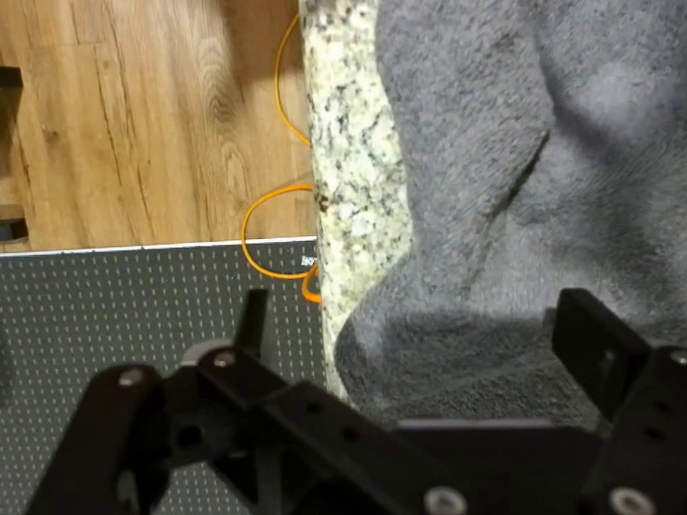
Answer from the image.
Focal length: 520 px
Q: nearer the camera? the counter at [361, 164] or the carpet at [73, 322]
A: the counter
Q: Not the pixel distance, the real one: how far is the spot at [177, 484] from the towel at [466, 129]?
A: 150 cm
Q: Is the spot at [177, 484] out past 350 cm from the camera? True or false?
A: false
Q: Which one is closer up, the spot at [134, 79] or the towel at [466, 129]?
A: the towel at [466, 129]
